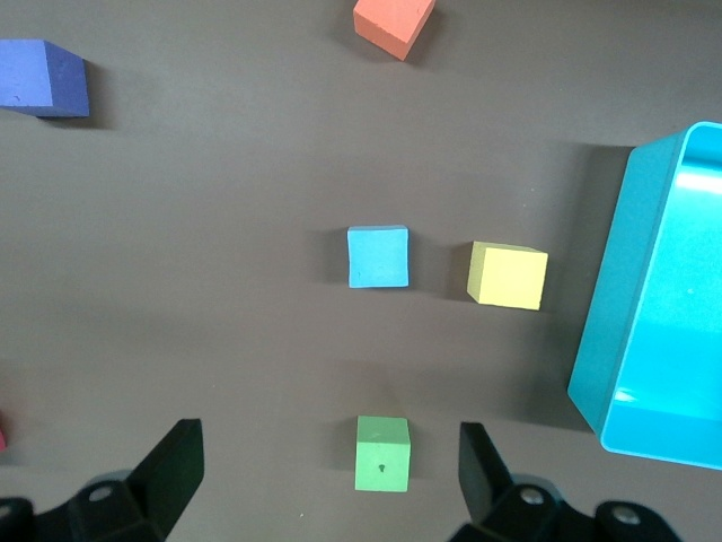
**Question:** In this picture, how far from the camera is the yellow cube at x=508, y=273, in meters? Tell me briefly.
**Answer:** Along the camera's viewing axis, the yellow cube at x=508, y=273 is 0.445 meters out.

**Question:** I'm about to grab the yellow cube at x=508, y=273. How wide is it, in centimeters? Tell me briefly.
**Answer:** The yellow cube at x=508, y=273 is roughly 7.8 centimeters across.

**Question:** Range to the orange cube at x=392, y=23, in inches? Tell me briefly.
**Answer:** In this image, the depth of the orange cube at x=392, y=23 is roughly 16.3 inches.

